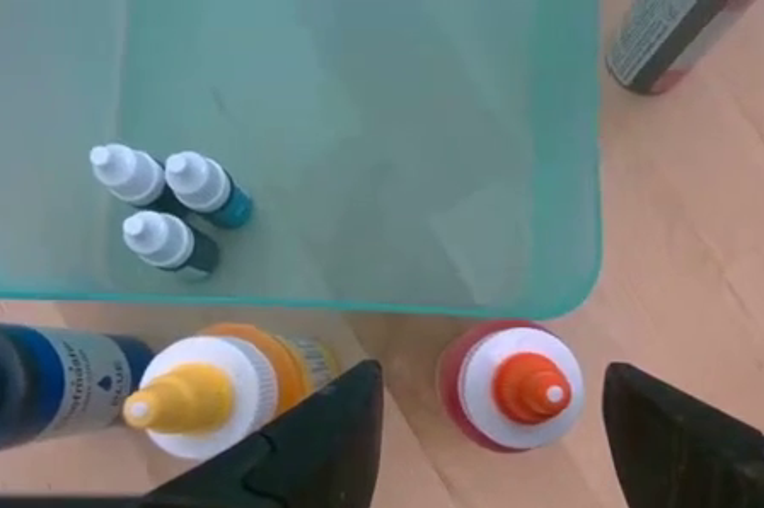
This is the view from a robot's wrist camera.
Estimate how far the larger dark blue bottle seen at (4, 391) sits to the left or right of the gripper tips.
11.8 centimetres to the left
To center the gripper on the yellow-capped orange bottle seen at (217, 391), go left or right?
Left
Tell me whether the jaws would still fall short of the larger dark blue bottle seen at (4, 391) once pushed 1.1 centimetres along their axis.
Yes
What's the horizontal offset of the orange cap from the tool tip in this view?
0.4 centimetres to the right
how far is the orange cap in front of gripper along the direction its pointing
1.3 centimetres
